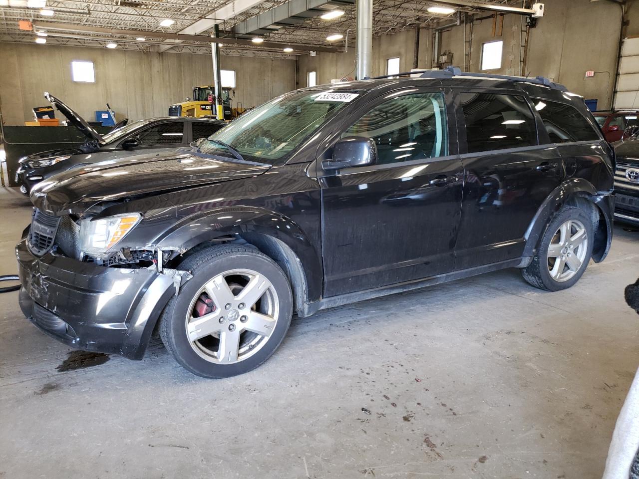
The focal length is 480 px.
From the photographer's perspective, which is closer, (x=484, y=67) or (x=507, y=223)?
(x=507, y=223)

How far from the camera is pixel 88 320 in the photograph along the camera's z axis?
236 centimetres

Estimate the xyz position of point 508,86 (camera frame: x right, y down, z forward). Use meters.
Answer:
(1.48, -1.20, 3.71)

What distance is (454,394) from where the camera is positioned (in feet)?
8.45

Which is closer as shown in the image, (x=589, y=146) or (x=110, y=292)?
(x=110, y=292)

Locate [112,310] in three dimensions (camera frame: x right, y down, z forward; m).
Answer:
(-1.02, 0.35, 2.35)

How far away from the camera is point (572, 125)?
4035 millimetres

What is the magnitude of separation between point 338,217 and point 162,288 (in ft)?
3.61

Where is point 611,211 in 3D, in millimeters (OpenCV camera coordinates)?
(2623, -249, 4281)

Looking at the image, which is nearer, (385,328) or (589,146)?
(385,328)

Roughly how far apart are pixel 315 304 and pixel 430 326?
99 cm

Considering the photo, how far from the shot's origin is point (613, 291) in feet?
13.8

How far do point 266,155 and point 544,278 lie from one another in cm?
263

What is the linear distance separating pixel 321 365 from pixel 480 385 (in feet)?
3.03

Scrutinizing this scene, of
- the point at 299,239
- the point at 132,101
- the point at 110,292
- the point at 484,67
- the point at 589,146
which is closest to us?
the point at 110,292

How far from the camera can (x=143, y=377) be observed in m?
2.74

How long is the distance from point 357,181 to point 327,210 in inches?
10.8

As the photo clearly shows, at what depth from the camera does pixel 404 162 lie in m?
3.11

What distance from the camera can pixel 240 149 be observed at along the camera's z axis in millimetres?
3195

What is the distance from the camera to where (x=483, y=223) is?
11.5 ft

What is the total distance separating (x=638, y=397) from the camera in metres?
1.08

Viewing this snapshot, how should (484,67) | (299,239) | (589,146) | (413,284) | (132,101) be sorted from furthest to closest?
(132,101) → (484,67) → (589,146) → (413,284) → (299,239)

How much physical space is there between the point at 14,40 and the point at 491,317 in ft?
94.7
